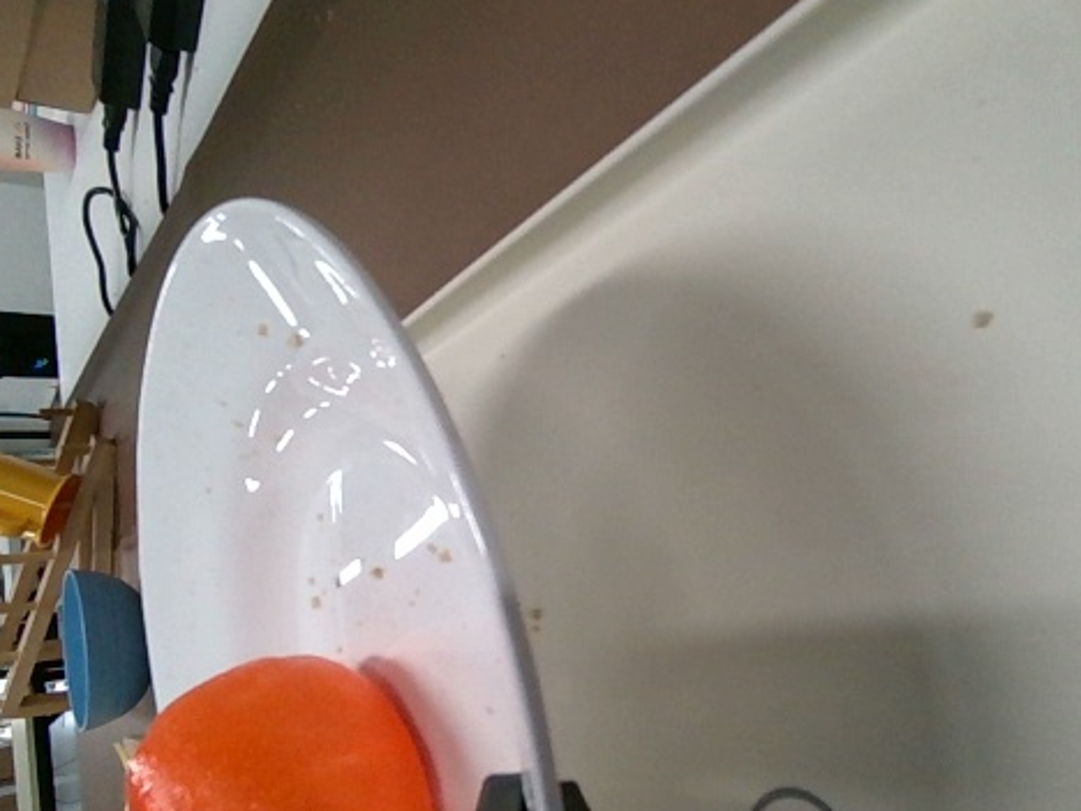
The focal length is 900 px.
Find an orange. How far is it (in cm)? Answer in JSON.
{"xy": [280, 779], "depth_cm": 17.9}
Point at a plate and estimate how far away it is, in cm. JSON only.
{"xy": [310, 514], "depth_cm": 23.3}
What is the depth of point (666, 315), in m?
0.222
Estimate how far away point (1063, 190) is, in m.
0.145
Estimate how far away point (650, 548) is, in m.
0.231
